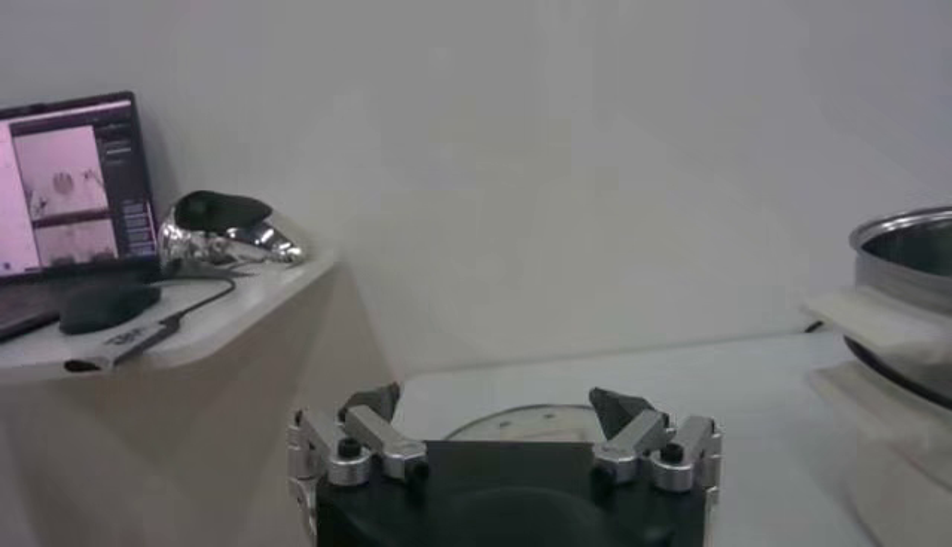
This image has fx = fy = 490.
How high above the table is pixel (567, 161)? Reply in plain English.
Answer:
It's 276mm up.
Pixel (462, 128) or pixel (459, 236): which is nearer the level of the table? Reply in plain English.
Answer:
Pixel (459, 236) is lower.
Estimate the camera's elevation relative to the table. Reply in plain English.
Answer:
It's 339mm up.
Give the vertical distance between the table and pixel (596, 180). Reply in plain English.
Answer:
Its height is 246mm.
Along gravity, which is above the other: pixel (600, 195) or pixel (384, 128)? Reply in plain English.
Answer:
It's pixel (384, 128).
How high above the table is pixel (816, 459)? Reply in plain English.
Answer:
Its height is 0mm.
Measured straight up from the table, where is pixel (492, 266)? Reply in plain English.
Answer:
Its height is 146mm.
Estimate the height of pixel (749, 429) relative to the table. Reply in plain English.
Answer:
Its height is 0mm.
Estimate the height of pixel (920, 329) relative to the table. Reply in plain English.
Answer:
It's 201mm up.
